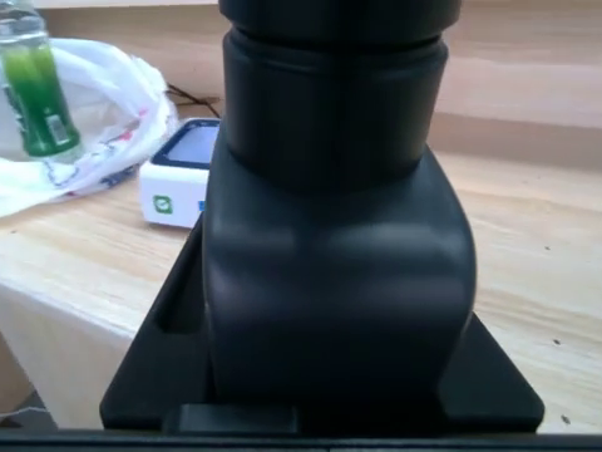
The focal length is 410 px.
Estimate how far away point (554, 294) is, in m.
0.29
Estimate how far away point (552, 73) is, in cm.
47.1
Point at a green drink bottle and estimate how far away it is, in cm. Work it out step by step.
Pixel: (11, 29)
Opposite edges: (5, 90), (55, 70)
Size in the image = sqrt((55 - 5)^2 + (90 - 70)^2) = 54 px
Actual size: about 6.2 cm
Depth = focal length * actual size / size in the image = 410 * 6.2 / 54 = 47.1 cm
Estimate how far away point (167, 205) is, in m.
0.36
